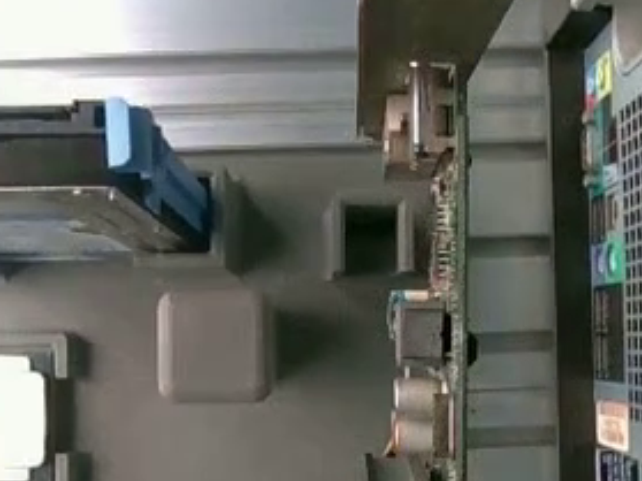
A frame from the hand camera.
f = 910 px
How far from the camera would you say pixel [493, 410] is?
Close to 37.2 centimeters.
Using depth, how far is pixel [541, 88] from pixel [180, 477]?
The distance is about 22.1 centimeters.
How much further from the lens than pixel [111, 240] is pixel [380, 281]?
Something like 6.5 centimeters.
